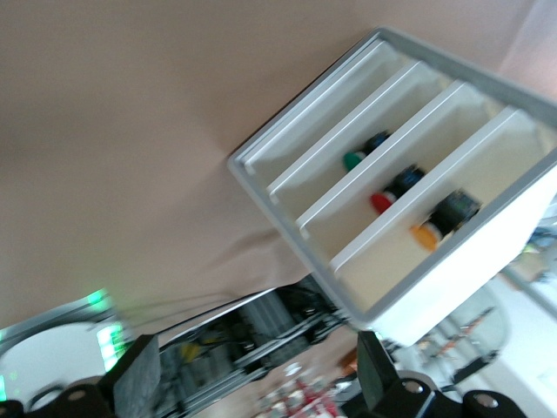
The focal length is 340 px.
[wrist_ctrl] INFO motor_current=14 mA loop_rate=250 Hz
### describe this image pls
A tilted wrist-camera view of a white and grey tray with slanted dividers holding three small dark items with green, red and orange ends, with black gripper parts at the bottom edge and blurry equipment behind.

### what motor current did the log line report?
14 mA

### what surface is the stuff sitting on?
A plain, smooth tan or light brown surface.

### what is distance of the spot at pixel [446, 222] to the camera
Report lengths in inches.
~15.6 in

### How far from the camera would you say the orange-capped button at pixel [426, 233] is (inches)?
~15.7 in

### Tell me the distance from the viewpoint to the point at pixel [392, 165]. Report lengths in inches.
~16.2 in

